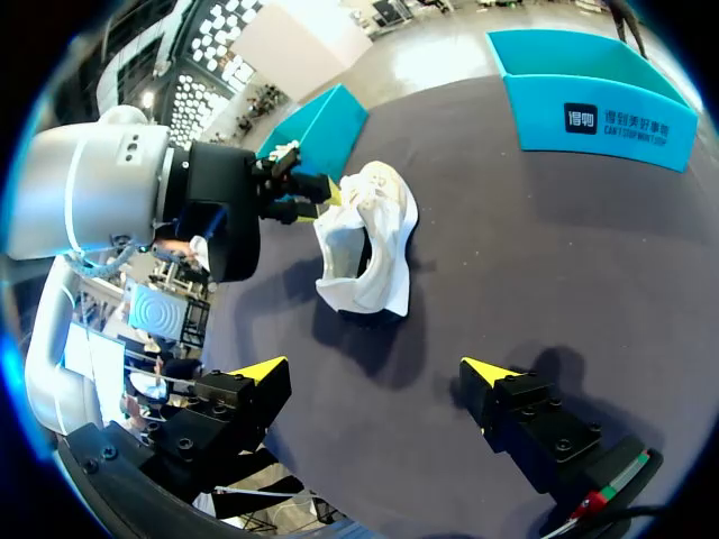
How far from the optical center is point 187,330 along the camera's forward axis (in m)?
2.659

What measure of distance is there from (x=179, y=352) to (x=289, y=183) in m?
4.985

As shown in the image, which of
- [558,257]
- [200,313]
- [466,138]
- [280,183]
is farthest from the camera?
[200,313]

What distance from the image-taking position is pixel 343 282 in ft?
0.873

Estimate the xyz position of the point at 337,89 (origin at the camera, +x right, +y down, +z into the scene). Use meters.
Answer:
(-0.105, -0.519, 0.500)

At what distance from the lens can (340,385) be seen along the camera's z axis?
339mm

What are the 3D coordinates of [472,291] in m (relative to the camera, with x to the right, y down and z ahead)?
(0.122, 0.019, 0.279)

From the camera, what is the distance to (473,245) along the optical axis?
0.978 ft

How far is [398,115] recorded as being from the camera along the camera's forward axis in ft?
1.700

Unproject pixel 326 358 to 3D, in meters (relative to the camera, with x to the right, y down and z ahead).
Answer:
(-0.082, 0.138, 0.372)

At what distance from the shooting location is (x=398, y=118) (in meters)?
0.511

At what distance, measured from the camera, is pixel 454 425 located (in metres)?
0.230

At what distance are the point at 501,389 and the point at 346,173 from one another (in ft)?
1.825

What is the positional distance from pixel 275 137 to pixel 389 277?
0.790 m

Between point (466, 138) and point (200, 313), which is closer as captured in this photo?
point (466, 138)

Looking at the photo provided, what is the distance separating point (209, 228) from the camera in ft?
0.513

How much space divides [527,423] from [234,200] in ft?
0.677

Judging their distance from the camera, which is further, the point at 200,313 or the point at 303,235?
the point at 200,313

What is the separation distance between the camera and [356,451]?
0.920ft

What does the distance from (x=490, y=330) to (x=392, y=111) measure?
60.5 cm

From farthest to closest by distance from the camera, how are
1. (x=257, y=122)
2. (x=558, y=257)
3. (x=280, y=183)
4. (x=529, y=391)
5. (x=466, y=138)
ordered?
(x=257, y=122)
(x=466, y=138)
(x=558, y=257)
(x=280, y=183)
(x=529, y=391)

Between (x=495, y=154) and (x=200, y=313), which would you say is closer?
(x=495, y=154)

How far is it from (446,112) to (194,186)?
0.514 metres
